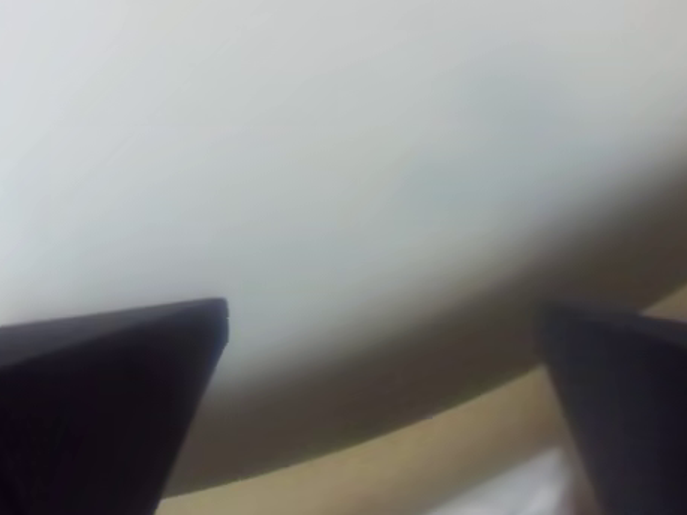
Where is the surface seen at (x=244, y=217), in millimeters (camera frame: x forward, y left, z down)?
(360, 70, -27)

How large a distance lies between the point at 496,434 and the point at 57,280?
0.380 meters

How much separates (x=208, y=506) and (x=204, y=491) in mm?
15

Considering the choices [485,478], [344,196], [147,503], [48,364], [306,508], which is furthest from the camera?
[344,196]

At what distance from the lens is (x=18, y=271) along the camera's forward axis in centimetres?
41.3

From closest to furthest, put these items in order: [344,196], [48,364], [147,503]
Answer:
[48,364], [147,503], [344,196]

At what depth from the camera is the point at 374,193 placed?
0.344m

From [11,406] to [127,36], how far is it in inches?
12.10

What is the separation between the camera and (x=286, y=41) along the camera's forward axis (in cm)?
28.8

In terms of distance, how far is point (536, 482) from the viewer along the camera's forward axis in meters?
0.199

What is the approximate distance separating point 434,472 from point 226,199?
22.5 cm

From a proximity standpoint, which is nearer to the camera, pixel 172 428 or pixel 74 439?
pixel 74 439

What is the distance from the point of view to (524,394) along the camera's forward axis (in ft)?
0.763

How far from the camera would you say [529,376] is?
238 millimetres

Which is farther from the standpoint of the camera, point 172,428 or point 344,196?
point 344,196

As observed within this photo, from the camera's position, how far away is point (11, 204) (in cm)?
37.2

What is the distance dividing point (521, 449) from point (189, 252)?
10.76 inches

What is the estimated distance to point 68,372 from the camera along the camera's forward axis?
0.063 meters

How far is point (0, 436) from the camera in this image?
4.9 cm

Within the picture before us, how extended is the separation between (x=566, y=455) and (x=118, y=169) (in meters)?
0.332

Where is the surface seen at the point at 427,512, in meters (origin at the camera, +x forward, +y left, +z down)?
(0.221, -0.037, 0.123)

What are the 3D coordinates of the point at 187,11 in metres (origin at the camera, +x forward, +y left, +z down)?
(0.282, 0.100, -0.149)
